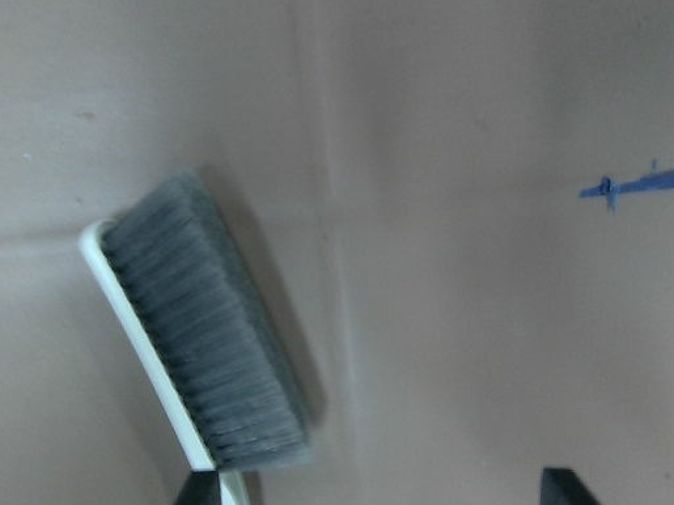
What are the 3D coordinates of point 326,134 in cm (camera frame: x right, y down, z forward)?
(-0.5, -5.3, 27.1)

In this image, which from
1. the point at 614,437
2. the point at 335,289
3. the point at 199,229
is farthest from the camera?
the point at 614,437

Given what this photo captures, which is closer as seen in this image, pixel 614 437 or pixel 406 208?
pixel 406 208

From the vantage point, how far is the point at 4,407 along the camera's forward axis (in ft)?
0.973

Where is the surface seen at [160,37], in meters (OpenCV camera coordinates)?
(-0.075, -0.092, 0.262)

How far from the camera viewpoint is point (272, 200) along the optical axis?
10.85 inches

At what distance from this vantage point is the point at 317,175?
10.83 inches

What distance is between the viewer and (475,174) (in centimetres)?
27.9

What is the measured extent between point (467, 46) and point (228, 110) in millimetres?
108

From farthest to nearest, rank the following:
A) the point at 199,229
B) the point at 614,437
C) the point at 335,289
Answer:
1. the point at 614,437
2. the point at 335,289
3. the point at 199,229

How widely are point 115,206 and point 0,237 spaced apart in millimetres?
56

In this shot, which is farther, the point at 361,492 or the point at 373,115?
the point at 361,492

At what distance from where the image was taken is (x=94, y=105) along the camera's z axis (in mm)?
267

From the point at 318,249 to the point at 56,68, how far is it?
5.41 inches

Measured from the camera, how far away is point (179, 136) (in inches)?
10.61

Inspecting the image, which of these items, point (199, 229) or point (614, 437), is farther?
point (614, 437)

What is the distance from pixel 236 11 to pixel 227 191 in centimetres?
7.6

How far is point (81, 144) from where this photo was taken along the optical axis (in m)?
0.270

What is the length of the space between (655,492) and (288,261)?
0.775 ft

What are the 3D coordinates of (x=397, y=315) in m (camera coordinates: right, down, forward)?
(0.029, 0.031, 0.294)

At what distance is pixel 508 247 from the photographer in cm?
28.9

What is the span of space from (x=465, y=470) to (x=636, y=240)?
14.6 centimetres

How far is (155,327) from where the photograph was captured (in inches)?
10.92
